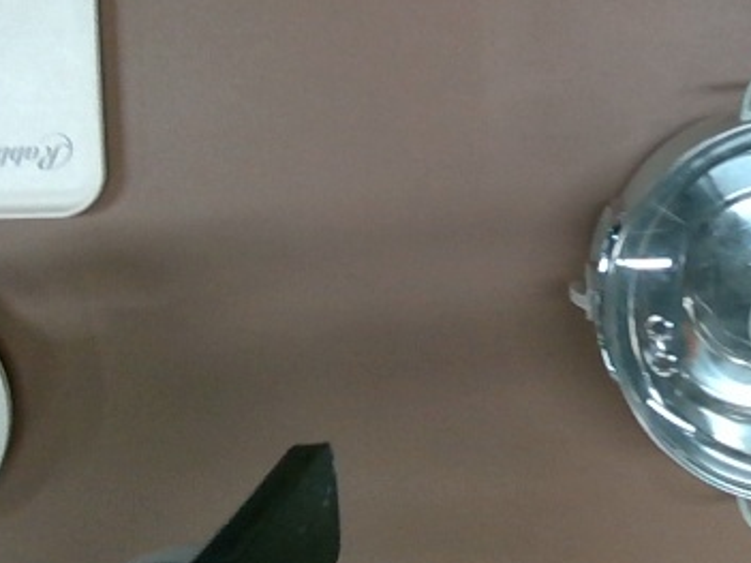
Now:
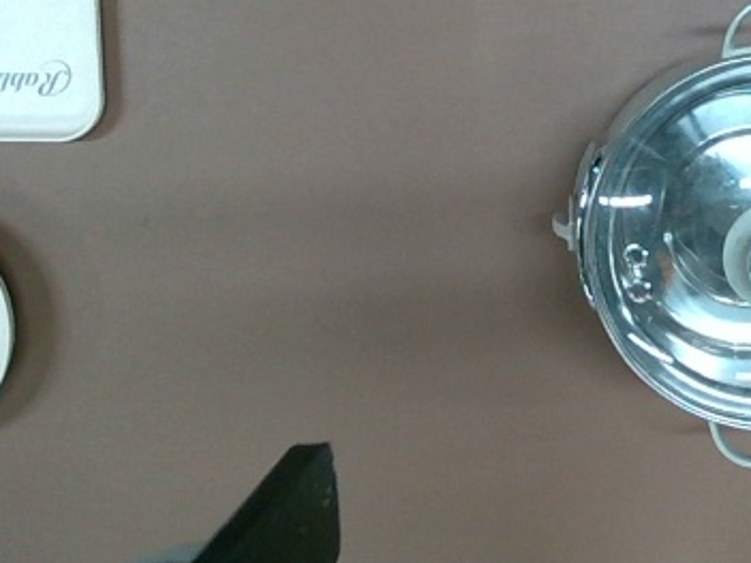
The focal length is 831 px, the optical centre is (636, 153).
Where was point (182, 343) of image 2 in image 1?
[188, 421]
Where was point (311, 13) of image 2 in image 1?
[317, 80]
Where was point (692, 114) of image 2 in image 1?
[709, 174]
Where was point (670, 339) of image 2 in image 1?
[696, 411]
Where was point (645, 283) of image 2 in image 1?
[669, 356]
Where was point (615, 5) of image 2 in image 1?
[627, 64]
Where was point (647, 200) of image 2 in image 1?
[666, 263]
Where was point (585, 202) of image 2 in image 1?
[603, 268]
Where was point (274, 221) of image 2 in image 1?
[282, 292]
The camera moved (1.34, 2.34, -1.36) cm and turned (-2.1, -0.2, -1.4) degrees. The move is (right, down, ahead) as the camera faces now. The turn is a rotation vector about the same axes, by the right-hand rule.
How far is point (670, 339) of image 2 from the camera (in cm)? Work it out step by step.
Same point in image 1: (696, 411)
Lens distortion: small
Without the rotation = (696, 411) rotated by (2.1, 0.2, 1.4) degrees = (692, 379)
Shift in y = 379 - 339 = 40 px
Pixels from centre = 379 - 153 = 226 px
Depth = (focal length * move down - pixels from centre * move ahead) / shift = (831 * 2.34 - 226 * (-1.36)) / 40 = (1944.54 - (-307.36)) / 40 = 2251.9 / 40 = 56.3 cm
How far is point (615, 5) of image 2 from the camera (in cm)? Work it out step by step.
Same point in image 1: (627, 64)
Lens distortion: small
Without the rotation = (627, 64) rotated by (2.1, 0.2, 1.4) degrees = (632, 33)
Shift in y = 33 - 5 = 28 px
Pixels from centre = 33 - 153 = -120 px
Depth = (focal length * move down - pixels from centre * move ahead) / shift = (831 * 2.34 - (-120) * (-1.36)) / 28 = (1944.54 - 163.2) / 28 = 1781.34 / 28 = 63.6 cm
